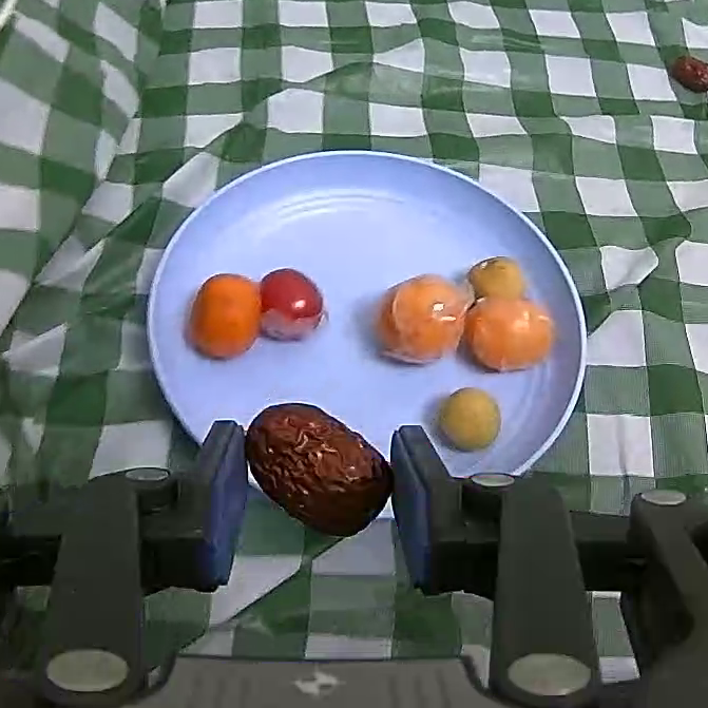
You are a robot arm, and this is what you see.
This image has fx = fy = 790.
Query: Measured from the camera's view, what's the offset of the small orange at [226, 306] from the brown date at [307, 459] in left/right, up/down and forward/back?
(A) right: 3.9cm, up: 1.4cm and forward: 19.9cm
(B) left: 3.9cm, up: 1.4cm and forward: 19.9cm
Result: B
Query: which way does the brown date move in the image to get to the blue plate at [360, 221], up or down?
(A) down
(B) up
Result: B
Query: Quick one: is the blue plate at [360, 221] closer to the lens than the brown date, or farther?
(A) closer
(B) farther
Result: B
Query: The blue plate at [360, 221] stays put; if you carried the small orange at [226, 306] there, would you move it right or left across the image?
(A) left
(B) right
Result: B
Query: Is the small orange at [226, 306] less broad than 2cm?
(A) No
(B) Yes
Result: A
